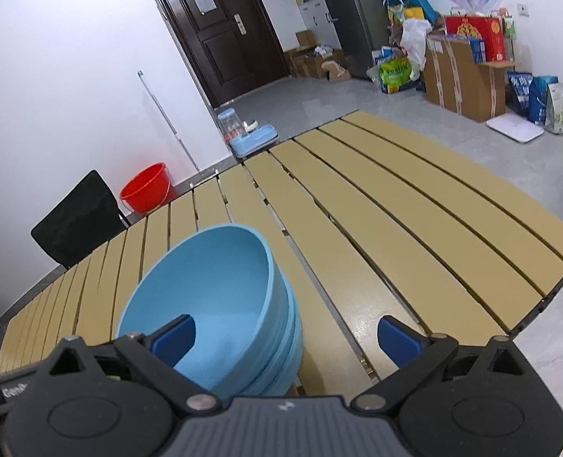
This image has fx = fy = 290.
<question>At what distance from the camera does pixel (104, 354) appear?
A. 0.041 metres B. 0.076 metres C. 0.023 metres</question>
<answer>B.</answer>
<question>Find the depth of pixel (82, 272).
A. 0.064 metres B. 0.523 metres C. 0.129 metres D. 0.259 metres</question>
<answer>B.</answer>
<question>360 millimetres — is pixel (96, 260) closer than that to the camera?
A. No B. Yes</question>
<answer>A.</answer>
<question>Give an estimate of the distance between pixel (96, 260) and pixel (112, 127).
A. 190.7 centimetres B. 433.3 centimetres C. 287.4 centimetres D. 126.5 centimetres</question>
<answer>D.</answer>
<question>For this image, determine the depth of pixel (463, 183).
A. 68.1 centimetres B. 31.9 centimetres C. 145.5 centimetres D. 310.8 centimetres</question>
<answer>B.</answer>
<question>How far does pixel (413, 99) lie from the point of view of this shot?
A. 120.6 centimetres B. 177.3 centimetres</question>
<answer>B.</answer>
